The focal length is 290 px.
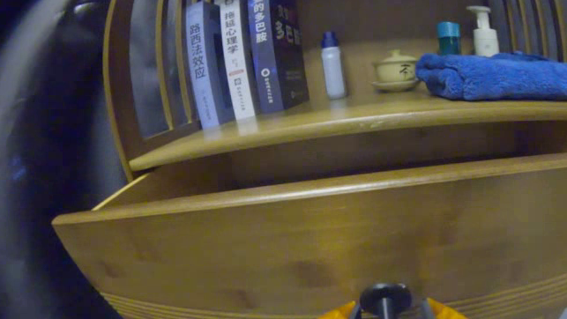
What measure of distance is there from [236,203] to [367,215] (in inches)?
2.59

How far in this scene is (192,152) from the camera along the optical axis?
0.28 m

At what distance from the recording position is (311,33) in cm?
54.0

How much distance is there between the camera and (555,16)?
205 mm

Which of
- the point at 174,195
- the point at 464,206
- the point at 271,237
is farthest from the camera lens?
the point at 174,195

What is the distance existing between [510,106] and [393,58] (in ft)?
0.89

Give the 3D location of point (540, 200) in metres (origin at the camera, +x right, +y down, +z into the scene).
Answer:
(0.125, 0.020, 0.099)

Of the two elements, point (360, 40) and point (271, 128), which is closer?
point (271, 128)

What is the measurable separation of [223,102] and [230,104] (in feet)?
0.06

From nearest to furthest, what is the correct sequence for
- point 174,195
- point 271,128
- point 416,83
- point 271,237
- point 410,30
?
1. point 271,237
2. point 271,128
3. point 174,195
4. point 416,83
5. point 410,30

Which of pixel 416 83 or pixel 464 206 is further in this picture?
pixel 416 83

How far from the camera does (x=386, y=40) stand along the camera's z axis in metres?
0.51

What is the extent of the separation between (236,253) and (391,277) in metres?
0.09

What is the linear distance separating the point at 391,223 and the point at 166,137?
35.3cm

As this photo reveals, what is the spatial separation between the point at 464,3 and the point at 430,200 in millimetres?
578

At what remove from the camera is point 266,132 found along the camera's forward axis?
0.837 feet

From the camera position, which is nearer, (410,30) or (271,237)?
(271,237)

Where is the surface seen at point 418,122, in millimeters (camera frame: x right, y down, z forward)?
(105, -36, 212)

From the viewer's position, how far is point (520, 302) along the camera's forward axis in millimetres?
111

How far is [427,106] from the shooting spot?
0.24 meters

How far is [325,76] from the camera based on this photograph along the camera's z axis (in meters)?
0.47

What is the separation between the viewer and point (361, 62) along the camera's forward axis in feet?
1.75

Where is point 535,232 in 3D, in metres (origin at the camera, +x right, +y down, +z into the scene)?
(0.130, 0.042, 0.104)
